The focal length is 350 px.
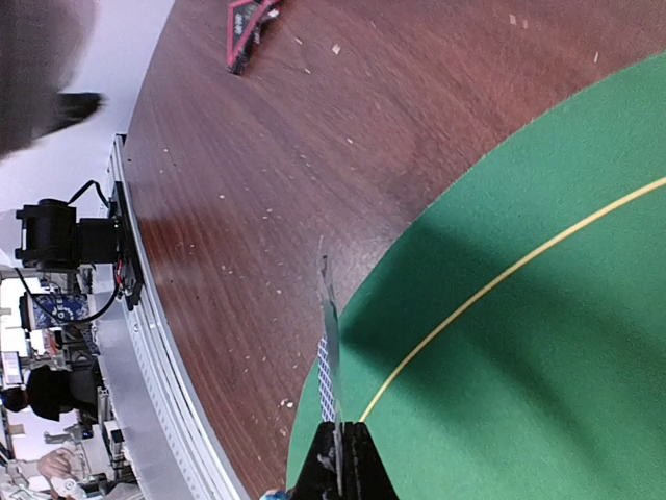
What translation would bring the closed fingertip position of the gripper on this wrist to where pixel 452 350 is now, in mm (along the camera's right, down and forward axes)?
(40, -17, 27)

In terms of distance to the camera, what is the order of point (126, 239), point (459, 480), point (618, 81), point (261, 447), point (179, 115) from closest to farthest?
point (618, 81) → point (459, 480) → point (261, 447) → point (179, 115) → point (126, 239)

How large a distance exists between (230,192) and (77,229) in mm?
295

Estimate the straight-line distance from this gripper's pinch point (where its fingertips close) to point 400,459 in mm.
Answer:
62

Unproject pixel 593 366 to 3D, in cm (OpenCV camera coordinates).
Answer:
(7.9, 3.6, 8.5)

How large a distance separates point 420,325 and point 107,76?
565 millimetres

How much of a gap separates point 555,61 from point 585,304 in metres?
0.079

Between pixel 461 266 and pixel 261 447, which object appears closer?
pixel 461 266

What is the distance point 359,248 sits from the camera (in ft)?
0.498

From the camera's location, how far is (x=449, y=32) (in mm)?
118

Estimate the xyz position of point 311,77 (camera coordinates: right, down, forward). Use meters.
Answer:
(-0.014, -0.089, 0.171)

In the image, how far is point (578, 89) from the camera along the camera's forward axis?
88 mm

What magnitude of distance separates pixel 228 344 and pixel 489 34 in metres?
0.233

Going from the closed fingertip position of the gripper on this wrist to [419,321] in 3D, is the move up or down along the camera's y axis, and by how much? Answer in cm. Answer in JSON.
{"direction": "up", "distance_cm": 2.7}

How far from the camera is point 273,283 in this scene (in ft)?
0.637

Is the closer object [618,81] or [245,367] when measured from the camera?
[618,81]

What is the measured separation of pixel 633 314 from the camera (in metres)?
0.077

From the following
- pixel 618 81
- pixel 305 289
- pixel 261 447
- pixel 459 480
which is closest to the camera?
pixel 618 81

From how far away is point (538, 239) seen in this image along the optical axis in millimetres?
99

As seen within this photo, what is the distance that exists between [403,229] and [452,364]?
2.14 inches

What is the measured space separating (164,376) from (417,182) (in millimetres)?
342

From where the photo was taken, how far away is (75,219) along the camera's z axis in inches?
14.49

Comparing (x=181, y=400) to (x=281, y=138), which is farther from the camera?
(x=181, y=400)

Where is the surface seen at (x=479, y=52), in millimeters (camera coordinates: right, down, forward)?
(53, -72, 110)

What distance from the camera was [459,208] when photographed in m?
0.118

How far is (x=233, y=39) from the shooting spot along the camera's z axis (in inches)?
8.33

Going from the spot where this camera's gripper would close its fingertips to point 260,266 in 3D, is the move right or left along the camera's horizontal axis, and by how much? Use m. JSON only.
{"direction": "left", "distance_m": 0.046}
